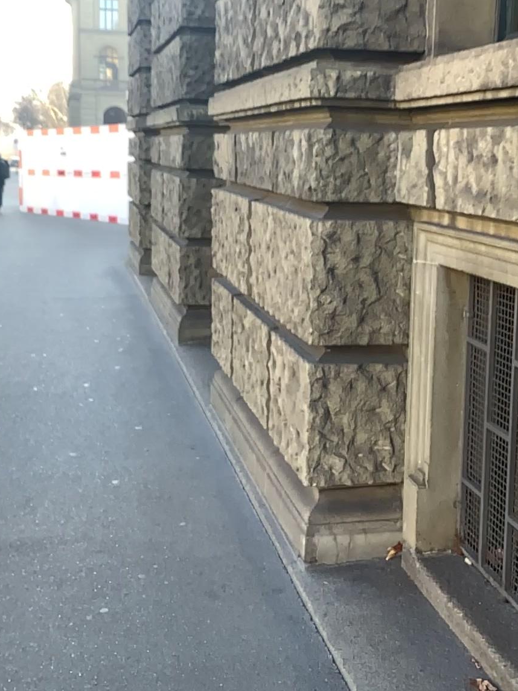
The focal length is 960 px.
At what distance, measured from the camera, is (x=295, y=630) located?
309cm

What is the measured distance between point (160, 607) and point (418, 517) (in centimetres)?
92

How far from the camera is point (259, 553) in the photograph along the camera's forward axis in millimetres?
3694

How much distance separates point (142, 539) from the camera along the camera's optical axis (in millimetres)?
3828

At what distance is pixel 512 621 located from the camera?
9.52 ft

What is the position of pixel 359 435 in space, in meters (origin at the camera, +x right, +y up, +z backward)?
(0.36, -0.32, -3.45)

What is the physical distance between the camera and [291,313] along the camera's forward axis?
3.71 m

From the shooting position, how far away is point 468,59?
258 cm

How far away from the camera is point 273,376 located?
12.9 ft

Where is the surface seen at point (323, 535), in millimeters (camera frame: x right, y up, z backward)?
(232, -681, -3548)

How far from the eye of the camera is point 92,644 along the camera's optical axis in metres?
3.04

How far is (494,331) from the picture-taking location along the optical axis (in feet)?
10.0

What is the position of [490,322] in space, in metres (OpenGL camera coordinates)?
(0.74, 0.07, -3.06)

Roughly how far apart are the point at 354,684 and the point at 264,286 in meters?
1.77
